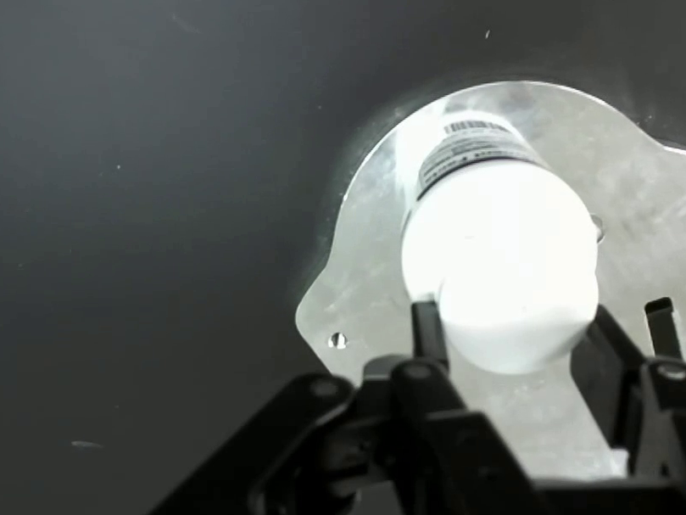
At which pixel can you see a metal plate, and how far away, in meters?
(646, 189), 0.239 meters

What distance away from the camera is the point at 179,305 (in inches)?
11.63

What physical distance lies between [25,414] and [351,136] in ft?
0.71

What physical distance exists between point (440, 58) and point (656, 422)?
0.18m

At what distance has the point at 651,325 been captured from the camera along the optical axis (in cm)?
26.4

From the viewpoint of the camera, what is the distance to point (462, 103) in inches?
9.11

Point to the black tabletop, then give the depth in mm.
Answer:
[108,219], 281 mm

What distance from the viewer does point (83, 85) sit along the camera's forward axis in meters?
0.26

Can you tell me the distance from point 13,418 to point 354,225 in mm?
207

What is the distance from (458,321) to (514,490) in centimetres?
8.1

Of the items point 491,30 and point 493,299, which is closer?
point 493,299

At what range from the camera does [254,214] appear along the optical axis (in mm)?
275

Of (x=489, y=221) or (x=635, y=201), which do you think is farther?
(x=635, y=201)

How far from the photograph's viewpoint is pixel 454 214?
0.542ft

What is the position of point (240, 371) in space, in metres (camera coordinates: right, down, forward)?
(-0.049, 0.056, 0.308)

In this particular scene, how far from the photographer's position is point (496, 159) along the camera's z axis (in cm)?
17.4

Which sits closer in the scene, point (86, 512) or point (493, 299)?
point (493, 299)

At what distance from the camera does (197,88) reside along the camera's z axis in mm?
257

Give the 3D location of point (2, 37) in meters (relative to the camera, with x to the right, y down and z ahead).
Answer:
(-0.130, -0.084, 0.254)
